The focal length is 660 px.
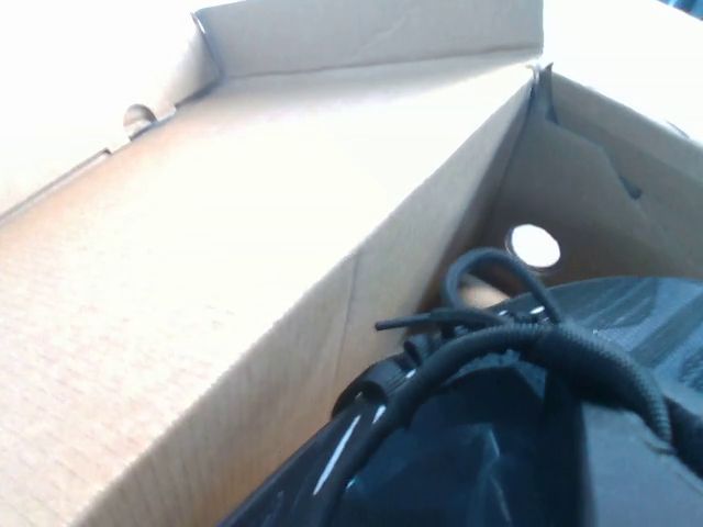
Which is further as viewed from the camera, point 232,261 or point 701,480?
point 232,261

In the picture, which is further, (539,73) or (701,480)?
(539,73)

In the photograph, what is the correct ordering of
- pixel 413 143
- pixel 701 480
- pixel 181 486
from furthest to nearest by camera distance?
pixel 413 143 > pixel 181 486 > pixel 701 480

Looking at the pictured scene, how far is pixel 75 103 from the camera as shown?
35.0cm

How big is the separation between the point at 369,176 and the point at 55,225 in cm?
15.1

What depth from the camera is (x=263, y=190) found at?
25.4cm

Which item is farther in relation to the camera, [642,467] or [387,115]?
[387,115]

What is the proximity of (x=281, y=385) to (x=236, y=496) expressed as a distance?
46 millimetres

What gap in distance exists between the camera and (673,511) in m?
0.064

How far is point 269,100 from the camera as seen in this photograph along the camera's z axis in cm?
35.0

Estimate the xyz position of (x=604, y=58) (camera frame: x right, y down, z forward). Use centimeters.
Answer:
(19.8, -17.0, 51.8)

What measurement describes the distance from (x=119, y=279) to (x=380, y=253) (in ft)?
0.296

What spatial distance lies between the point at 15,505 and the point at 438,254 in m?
0.197

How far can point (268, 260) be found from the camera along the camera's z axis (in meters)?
0.207

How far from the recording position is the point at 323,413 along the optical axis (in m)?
0.265

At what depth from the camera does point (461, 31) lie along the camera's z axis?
0.299 meters

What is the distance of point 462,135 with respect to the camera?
0.245 m

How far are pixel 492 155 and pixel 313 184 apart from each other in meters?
0.088

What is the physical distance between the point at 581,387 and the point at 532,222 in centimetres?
23.5

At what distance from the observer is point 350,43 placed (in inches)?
13.44

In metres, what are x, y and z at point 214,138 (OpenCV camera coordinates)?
(-0.065, -0.069, 0.328)

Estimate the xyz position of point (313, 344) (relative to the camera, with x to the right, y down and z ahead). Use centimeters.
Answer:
(-1.1, 2.1, 21.1)

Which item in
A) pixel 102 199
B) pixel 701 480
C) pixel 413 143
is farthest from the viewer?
pixel 102 199
